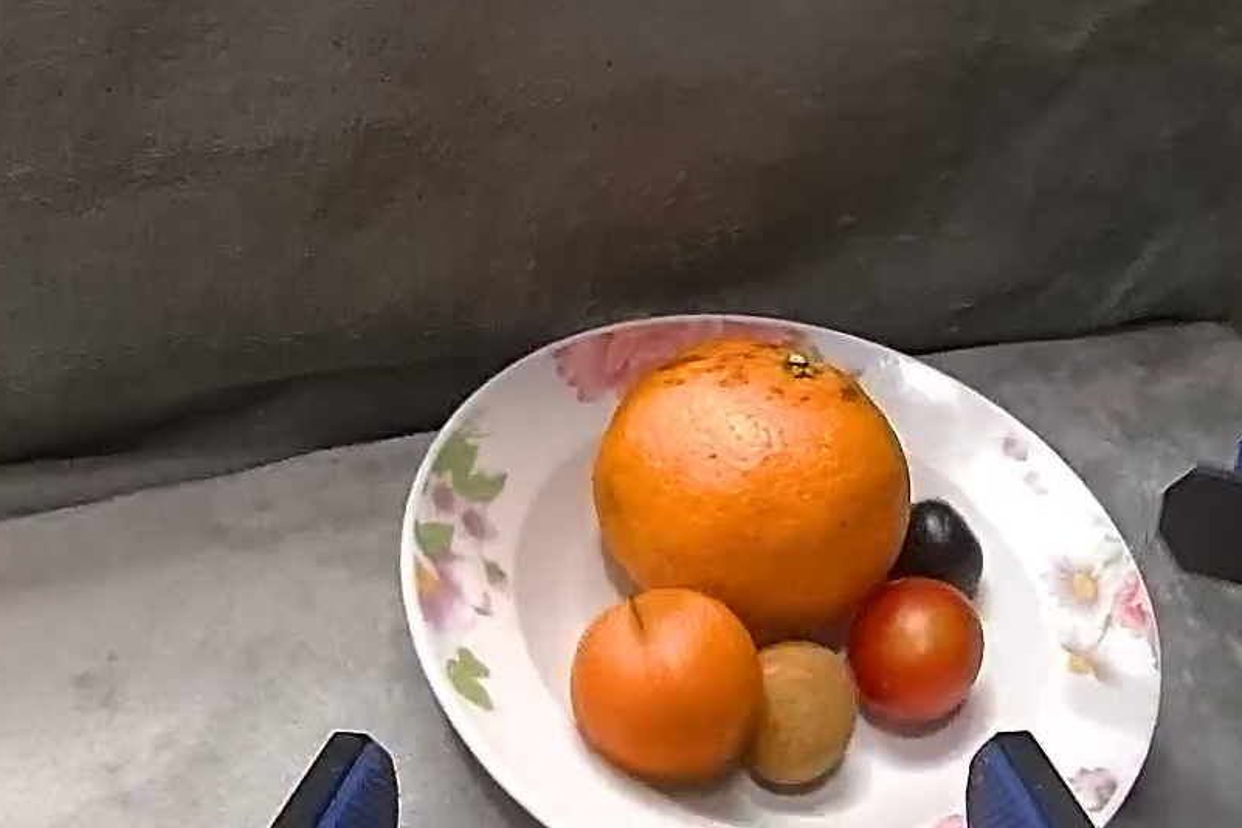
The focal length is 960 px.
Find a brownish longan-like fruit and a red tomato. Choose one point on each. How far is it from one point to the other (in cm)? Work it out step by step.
Brownish longan-like fruit: at (805, 710), depth ~ 18.9 cm
Red tomato: at (914, 653), depth ~ 20.3 cm
Difference in the image plane ~ 2.7 cm
Depth difference = 20.3 - 18.9 = 1.4 cm
Total distance = sqrt(difference in the image plane**2 + depth difference**2) = sqrt(2.7**2 + 1.4**2) = 3.0 cm
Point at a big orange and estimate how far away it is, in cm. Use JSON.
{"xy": [748, 479], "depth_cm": 19.3}
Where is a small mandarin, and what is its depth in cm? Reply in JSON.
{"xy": [661, 689], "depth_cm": 17.9}
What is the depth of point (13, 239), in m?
0.168
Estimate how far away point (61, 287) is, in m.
0.182
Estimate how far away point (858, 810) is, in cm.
19.4
